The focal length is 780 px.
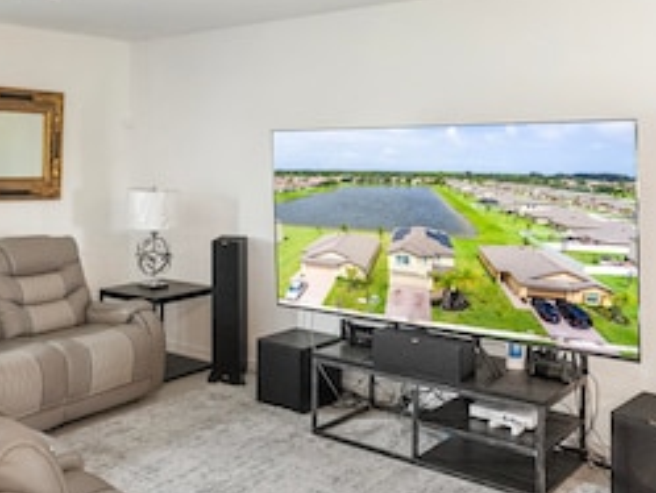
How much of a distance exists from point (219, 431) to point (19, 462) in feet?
10.2

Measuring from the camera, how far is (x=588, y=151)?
13.3ft

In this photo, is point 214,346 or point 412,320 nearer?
point 412,320

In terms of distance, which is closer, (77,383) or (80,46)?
(77,383)

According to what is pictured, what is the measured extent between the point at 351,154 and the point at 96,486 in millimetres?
2529

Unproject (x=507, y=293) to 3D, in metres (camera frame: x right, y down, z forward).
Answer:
(0.83, 0.21, 4.26)

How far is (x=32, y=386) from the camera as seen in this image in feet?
13.4

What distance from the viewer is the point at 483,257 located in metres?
4.30

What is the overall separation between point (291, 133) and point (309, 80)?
2.34 ft

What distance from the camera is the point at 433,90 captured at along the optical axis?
4913 millimetres

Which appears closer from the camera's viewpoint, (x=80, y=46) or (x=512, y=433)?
(x=512, y=433)

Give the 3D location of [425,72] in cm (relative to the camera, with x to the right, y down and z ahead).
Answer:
(56, -107, 493)

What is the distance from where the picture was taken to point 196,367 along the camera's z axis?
5751mm

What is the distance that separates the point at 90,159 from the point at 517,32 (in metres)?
3.27

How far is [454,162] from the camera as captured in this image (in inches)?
171

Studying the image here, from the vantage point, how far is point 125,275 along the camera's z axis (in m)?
6.37

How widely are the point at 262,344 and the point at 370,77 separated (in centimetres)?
182

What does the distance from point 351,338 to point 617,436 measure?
1.39 m

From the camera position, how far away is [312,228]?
4741 millimetres

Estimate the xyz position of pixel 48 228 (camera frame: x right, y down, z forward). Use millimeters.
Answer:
(-2151, -124, 5735)

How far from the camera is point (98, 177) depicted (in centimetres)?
609
